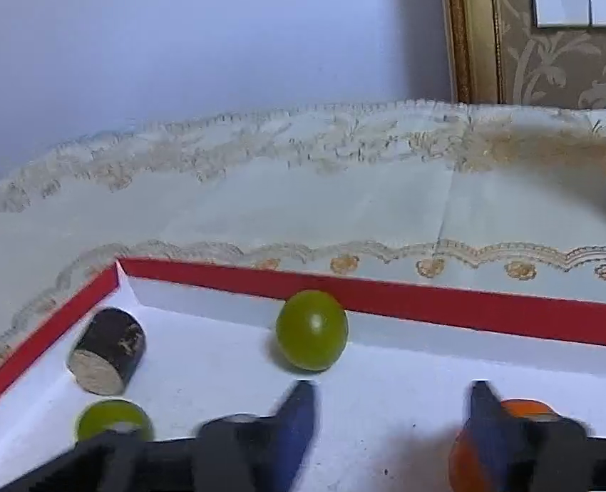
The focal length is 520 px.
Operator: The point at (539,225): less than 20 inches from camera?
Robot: Yes.
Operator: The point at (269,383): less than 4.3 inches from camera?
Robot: No.
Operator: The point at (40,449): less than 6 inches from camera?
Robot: No.
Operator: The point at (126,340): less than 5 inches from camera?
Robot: No.
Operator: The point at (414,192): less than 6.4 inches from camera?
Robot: No.
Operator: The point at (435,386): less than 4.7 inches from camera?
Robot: No.
